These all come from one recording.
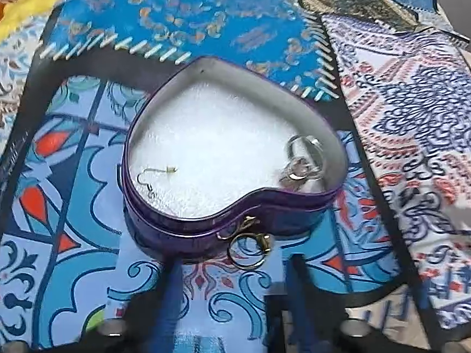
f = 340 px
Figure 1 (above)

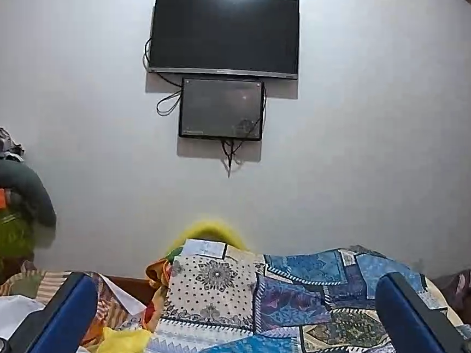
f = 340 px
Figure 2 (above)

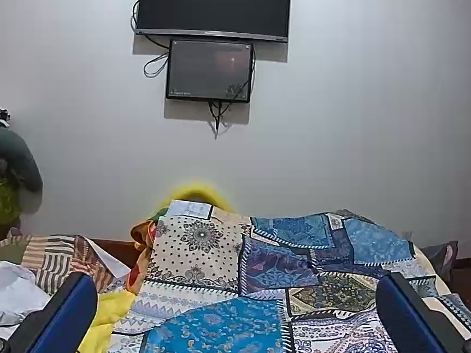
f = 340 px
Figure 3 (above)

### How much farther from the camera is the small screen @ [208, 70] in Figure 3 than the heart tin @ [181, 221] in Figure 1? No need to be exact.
1376 mm.

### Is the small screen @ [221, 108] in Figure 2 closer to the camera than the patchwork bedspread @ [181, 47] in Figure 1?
Nope.

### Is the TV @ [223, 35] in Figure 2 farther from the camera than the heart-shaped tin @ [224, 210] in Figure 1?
Yep.

